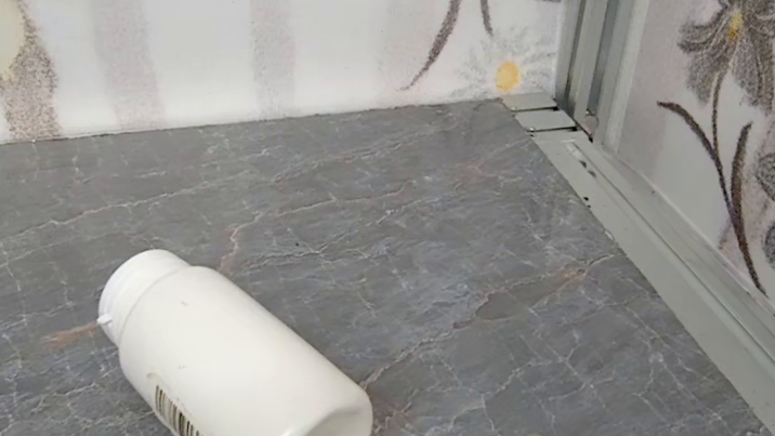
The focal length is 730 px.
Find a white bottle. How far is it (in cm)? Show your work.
Pixel: (257, 403)
Opposite edges: (175, 434), (285, 325)
Size in pixels = sqrt((285 - 175)^2 + (434 - 325)^2) = 155 px
Actual size: about 4.9 cm
Distance = focal length * actual size / size in pixels = 730 * 4.9 / 155 = 23.1 cm
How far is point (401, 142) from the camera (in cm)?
45.8
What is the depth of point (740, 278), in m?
0.389
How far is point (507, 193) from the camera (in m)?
0.411
